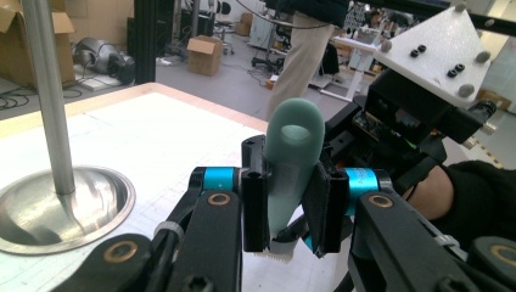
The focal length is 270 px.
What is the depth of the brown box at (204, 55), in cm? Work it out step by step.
Real span ≈ 32.6 cm
Opposite edges: (189, 53), (219, 57)
Span in the image = √((219 − 189)² + (57 − 53)²) = 30 px
Depth = focal length × real span / span in the image = 270 × 32.6 / 30 = 293.4 cm
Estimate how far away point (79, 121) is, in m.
0.48
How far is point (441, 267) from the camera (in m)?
0.05
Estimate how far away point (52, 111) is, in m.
0.26
